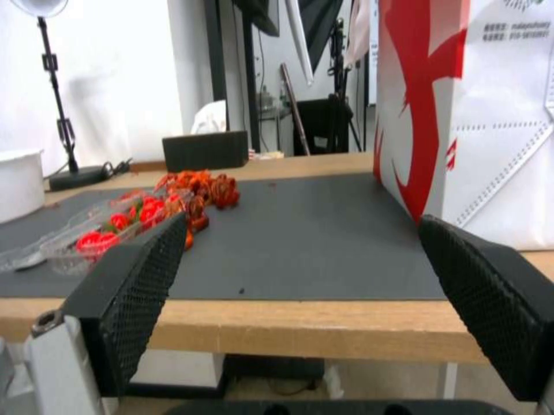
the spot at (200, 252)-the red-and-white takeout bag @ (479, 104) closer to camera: The red-and-white takeout bag @ (479, 104).
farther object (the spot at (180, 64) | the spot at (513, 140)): The spot at (180, 64).
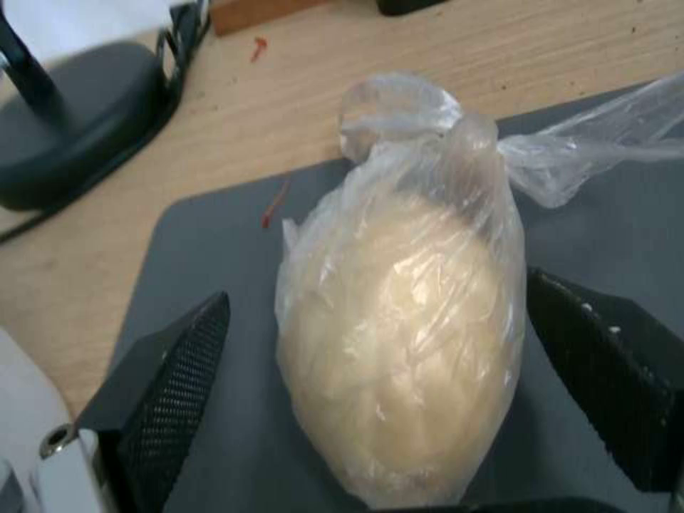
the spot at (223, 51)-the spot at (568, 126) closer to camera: The spot at (568, 126).
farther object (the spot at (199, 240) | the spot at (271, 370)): The spot at (199, 240).
